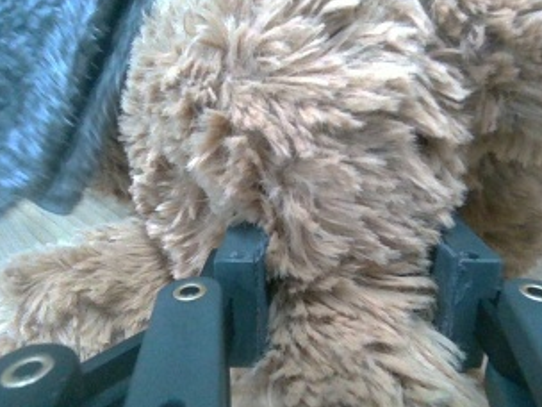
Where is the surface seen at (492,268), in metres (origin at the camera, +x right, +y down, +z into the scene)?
(0.042, 0.012, 0.069)

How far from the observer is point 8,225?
0.265 metres

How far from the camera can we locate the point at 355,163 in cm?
7.5

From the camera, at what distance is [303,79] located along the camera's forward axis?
0.248 ft

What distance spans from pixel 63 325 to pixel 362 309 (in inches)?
3.37

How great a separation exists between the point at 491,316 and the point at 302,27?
65 mm

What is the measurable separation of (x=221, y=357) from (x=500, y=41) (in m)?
0.077

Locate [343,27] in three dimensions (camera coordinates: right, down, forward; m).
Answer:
(0.014, -0.035, 0.076)

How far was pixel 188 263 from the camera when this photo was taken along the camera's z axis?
97mm

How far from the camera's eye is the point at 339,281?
0.078 m

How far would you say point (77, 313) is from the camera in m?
0.115

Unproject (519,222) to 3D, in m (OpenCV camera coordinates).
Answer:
(0.069, 0.005, 0.101)

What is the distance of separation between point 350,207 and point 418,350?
3.1 cm

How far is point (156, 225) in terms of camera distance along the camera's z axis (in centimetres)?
10.3

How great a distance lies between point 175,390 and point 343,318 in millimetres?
37

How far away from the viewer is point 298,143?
0.076 m

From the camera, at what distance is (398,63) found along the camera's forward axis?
7.3cm
